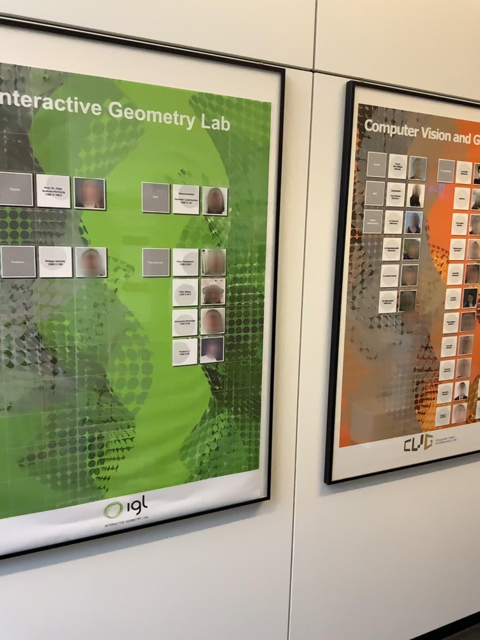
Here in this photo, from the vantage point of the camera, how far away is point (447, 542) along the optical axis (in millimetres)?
2172

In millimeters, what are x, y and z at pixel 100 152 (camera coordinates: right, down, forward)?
(-345, -398, 1323)

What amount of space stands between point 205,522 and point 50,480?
1.67 ft

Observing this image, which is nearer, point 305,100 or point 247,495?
point 305,100

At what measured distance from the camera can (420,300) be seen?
1870mm

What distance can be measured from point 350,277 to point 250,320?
1.25 feet

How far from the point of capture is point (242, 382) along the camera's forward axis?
160 centimetres

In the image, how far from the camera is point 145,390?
4.82 feet

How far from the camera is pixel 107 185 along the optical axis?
1.34 metres

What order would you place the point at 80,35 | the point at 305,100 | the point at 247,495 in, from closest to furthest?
1. the point at 80,35
2. the point at 305,100
3. the point at 247,495

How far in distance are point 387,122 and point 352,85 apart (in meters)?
0.17

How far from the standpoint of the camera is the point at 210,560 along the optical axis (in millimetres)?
1671

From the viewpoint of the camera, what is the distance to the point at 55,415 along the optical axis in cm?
137

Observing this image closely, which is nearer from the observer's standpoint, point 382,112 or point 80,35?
point 80,35

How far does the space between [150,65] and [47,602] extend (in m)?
1.46

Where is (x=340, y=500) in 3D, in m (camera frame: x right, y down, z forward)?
(0.35, 0.66, 1.87)

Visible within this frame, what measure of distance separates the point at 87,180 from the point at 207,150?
1.10 ft

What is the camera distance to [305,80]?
156 centimetres

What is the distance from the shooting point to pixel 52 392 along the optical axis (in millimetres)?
1356

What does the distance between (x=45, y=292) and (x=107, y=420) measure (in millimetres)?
378

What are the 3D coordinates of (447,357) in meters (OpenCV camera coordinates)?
(0.76, 0.16, 1.95)

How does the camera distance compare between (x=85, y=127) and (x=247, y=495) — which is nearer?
(x=85, y=127)

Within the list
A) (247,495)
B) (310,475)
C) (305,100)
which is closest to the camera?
(305,100)
